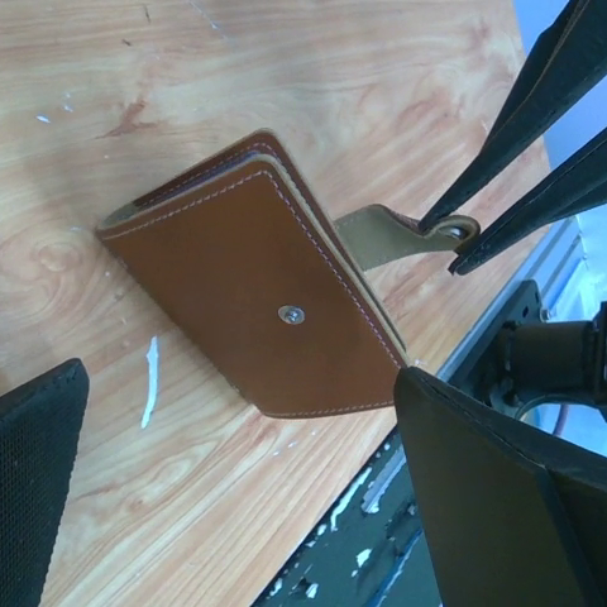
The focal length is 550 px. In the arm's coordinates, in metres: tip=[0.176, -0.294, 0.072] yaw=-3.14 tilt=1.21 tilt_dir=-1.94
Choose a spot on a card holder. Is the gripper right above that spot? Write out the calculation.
Card holder: at (229, 245)
Spot straight below the gripper: (116, 382)
Gap right in the image ≈ 0.005 m
Gap up in the image ≈ 0.042 m
Image right, in the arm's axes = (cos(yaw), sin(yaw)) = (cos(-3.14), sin(-3.14)) = (-1.000, -0.002)
Image up, in the arm's axes = (-sin(yaw), cos(yaw)) = (0.002, -1.000)
Move = gap right × image right + gap up × image up = 0.005 × (-1.000, -0.002) + 0.042 × (0.002, -1.000) = (-0.005, -0.042) m
Target = tip + move = (0.176, -0.294) + (-0.005, -0.042) = (0.171, -0.336) m
Distance to move = √((-0.005)² + (-0.042)²) = 0.042 m
Lined up (within 0.02 m)? 0.042 ≥ 0.02, so no
